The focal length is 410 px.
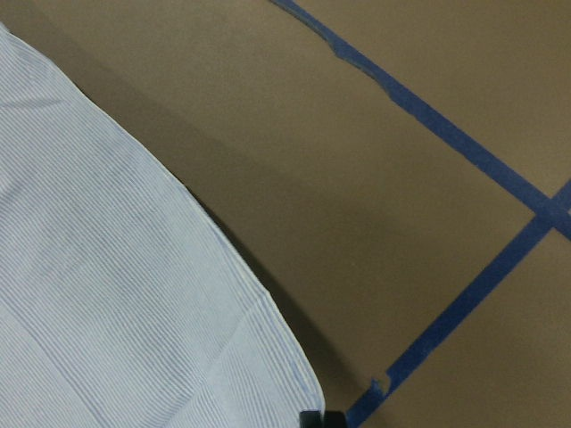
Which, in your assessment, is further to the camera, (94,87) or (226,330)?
(94,87)

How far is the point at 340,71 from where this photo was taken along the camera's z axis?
0.771ft

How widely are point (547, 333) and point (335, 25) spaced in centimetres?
19.9

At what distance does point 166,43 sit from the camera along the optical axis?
0.261 m

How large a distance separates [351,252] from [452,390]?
0.286ft

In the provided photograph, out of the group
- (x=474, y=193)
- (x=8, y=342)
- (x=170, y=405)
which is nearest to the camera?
(x=474, y=193)

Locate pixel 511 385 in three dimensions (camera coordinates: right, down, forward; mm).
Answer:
(114, 87, 208)

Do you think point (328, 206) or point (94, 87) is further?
point (94, 87)

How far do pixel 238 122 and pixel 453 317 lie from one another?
0.533 ft

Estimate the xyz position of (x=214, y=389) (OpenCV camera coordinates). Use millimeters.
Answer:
(-38, 94, 220)

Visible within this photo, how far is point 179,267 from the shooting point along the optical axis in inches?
9.56

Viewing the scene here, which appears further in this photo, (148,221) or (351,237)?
(148,221)

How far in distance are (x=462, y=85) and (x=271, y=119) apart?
10.6cm

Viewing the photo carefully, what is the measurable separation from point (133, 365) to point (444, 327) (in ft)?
0.588

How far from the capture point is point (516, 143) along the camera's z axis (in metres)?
0.212

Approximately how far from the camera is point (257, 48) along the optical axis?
247mm

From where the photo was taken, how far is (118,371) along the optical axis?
247mm

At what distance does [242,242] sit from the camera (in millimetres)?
243

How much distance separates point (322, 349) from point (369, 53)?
168 millimetres

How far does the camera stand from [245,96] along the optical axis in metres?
0.247

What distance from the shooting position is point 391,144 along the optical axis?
22.7 centimetres

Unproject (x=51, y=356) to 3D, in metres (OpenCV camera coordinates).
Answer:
(-0.150, 0.091, 0.261)

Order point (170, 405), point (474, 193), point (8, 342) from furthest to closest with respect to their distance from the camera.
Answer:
point (8, 342) → point (170, 405) → point (474, 193)
